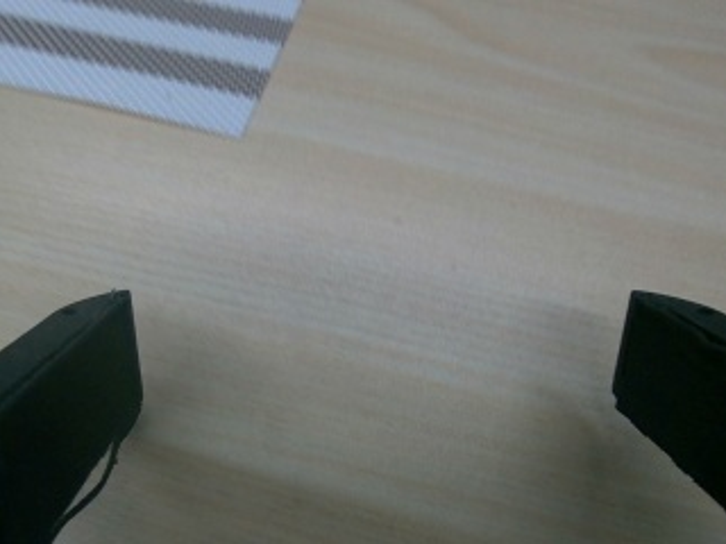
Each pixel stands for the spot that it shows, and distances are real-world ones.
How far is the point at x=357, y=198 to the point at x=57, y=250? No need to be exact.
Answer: 3 inches.
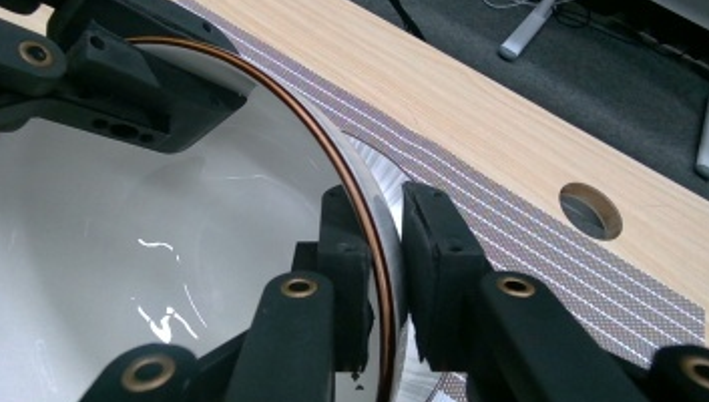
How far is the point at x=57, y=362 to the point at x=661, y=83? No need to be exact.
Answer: 85 inches.
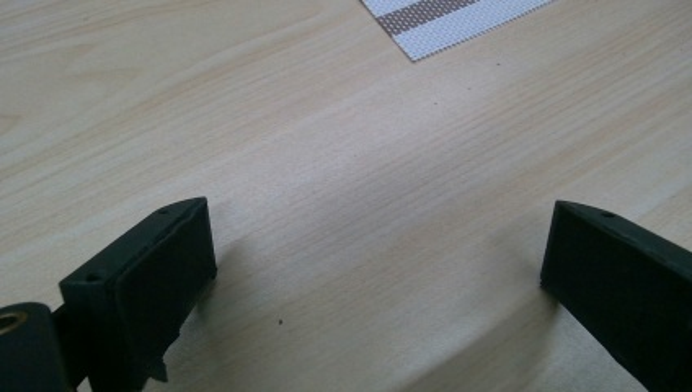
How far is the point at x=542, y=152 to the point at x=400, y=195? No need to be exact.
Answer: 2 inches.
